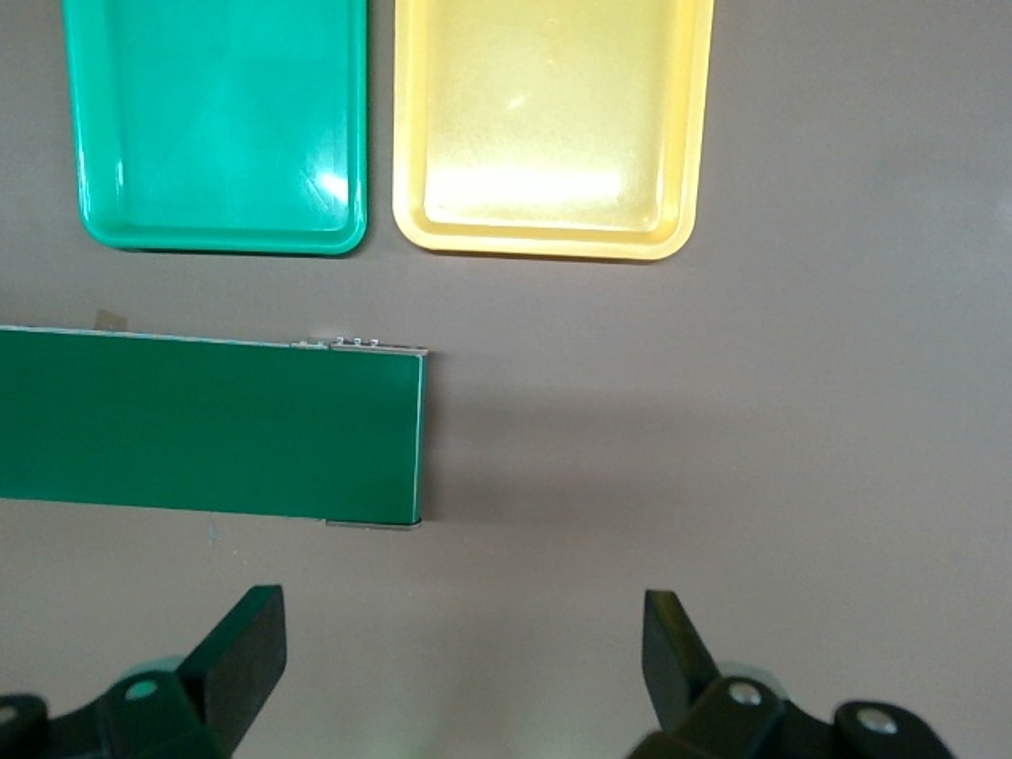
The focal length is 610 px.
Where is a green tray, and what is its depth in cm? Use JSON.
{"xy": [223, 128], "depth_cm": 54.5}
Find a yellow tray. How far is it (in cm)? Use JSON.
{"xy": [546, 133], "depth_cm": 54.7}
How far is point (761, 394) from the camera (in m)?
0.587
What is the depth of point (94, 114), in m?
0.530
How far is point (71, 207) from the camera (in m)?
0.556
